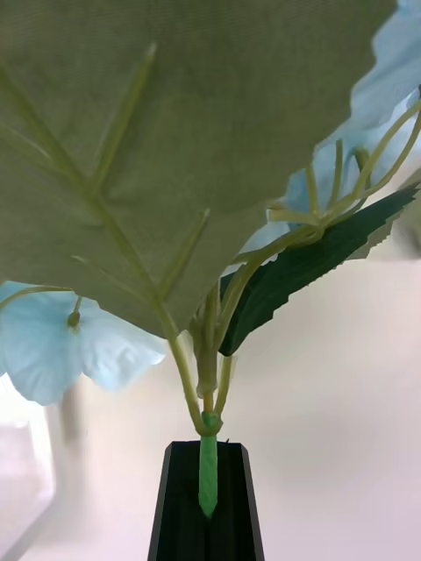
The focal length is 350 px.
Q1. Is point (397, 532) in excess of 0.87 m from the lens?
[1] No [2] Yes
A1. 1

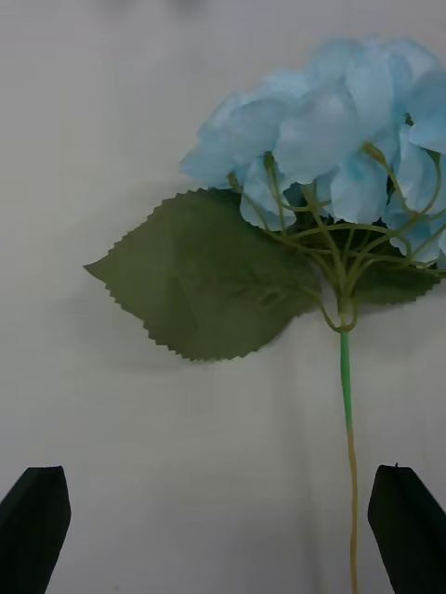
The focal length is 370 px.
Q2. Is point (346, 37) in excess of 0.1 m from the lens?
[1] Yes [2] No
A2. 1

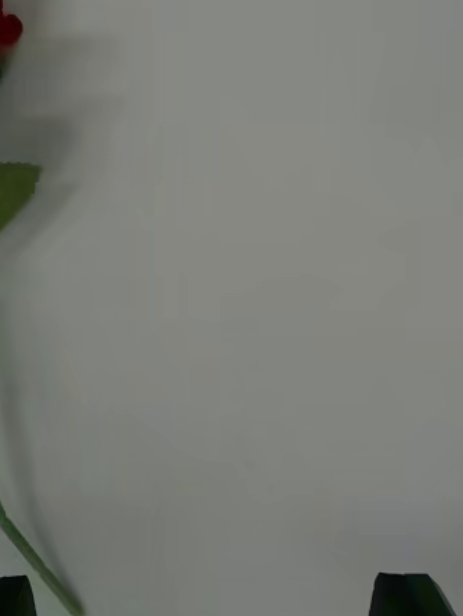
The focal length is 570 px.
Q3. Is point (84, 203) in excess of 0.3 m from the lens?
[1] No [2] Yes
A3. 1

